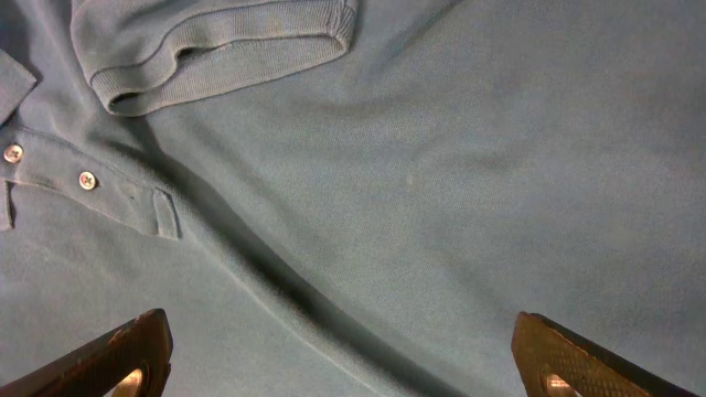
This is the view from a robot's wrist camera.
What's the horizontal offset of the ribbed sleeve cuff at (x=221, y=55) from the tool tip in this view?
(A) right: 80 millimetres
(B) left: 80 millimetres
B
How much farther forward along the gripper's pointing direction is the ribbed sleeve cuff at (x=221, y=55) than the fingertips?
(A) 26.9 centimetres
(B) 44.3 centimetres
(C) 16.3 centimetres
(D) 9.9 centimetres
C
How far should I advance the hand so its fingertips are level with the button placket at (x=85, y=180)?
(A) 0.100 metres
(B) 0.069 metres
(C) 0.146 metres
C
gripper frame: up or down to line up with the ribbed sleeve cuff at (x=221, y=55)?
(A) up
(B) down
A
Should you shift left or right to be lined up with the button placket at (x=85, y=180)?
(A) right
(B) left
B
